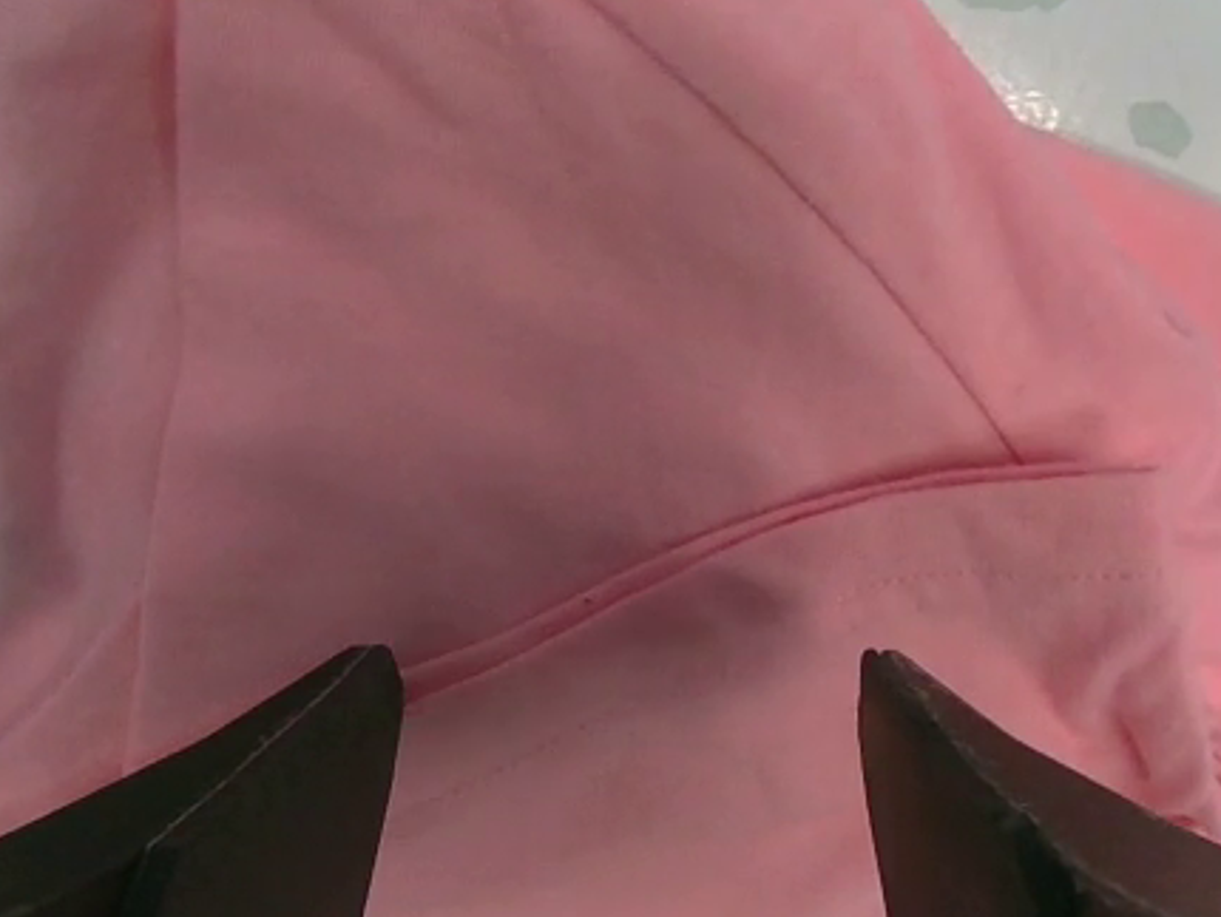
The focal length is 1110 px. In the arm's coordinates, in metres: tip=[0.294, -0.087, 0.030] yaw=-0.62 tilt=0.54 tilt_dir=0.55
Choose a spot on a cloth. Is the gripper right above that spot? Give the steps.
Cloth: pixel (450, 231)
Going straight down, the gripper lands at: (605, 624)
Gap right in the image ≈ -0.019 m
Gap up in the image ≈ 0.055 m
Image right, in the arm's axes = (cos(yaw), sin(yaw)) = (cos(-0.62), sin(-0.62)) = (0.814, -0.581)
Image up, in the arm's axes = (-sin(yaw), cos(yaw)) = (0.581, 0.814)
Move = gap right · image right + gap up · image up = -0.019 · (0.814, -0.581) + 0.055 · (0.581, 0.814) = (0.016, 0.056) m
Goal = tip + move = (0.294, -0.087) + (0.016, 0.056) = (0.310, -0.031) m
Distance to move = √(0.016² + 0.056²) = 0.058 m
Lined up (within 0.02 m)? 0.058 ≥ 0.02, so no
